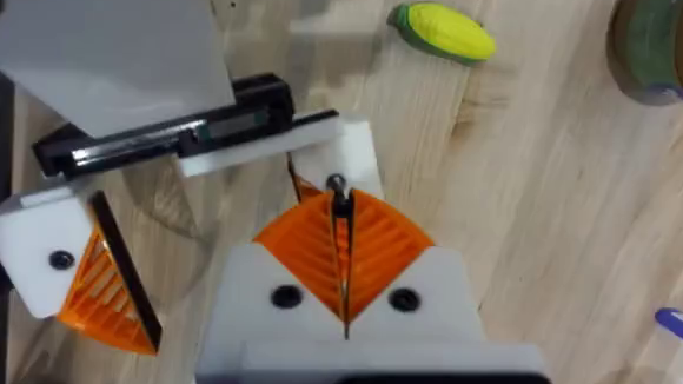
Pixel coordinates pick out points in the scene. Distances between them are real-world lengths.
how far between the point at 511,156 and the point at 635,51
Best guess: 0.129 meters.
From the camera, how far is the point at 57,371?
0.406 meters.
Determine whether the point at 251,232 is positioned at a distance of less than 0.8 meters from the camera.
Yep.
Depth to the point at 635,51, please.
Close to 0.365 meters.
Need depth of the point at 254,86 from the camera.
Estimated at 0.186 meters.
